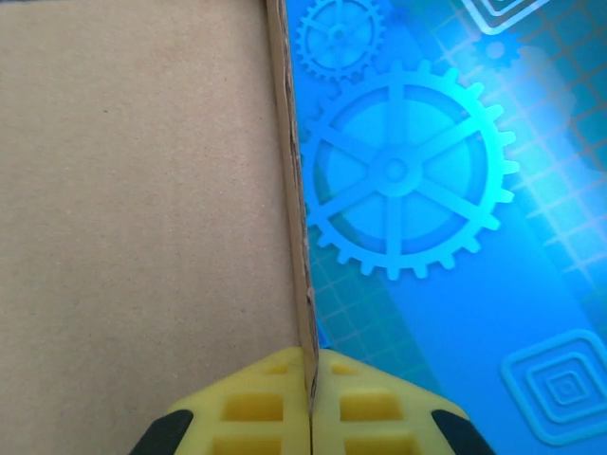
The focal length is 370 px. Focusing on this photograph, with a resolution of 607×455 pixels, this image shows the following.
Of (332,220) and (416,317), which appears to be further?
(332,220)

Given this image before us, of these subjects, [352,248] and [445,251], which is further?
[352,248]

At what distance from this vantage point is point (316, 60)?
1.727 ft

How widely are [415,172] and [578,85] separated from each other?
0.203 m

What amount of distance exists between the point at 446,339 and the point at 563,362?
0.132 meters

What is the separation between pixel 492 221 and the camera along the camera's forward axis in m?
0.459

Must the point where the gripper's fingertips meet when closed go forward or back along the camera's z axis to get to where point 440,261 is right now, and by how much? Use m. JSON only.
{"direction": "forward", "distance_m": 0.387}

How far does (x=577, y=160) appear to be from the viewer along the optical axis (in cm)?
42.9

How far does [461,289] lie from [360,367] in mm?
438

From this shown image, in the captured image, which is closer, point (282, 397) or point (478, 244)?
point (282, 397)

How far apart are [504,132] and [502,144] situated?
0.015 m

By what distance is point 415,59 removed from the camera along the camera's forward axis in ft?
1.588

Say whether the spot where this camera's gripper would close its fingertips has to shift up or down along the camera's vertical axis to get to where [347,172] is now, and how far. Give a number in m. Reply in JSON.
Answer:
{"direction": "up", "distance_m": 0.117}

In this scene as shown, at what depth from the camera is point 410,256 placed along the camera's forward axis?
492mm

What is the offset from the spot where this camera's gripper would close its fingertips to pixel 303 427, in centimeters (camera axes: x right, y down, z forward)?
(-0.2, -0.3, -3.4)

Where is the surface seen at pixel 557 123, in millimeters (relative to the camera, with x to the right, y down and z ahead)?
(298, -127, 434)

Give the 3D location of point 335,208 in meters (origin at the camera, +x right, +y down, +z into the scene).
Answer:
(0.043, -0.033, 0.522)

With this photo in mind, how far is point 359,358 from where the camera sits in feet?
1.685

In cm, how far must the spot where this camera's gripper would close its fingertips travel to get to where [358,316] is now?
43.5

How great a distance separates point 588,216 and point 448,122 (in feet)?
0.642

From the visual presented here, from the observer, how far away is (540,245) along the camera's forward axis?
44.3 cm

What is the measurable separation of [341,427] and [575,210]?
1.597 ft

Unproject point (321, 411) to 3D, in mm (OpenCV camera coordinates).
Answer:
(3, 31, 63)

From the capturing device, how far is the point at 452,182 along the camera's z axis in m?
0.473

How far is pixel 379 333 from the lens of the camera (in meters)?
0.505
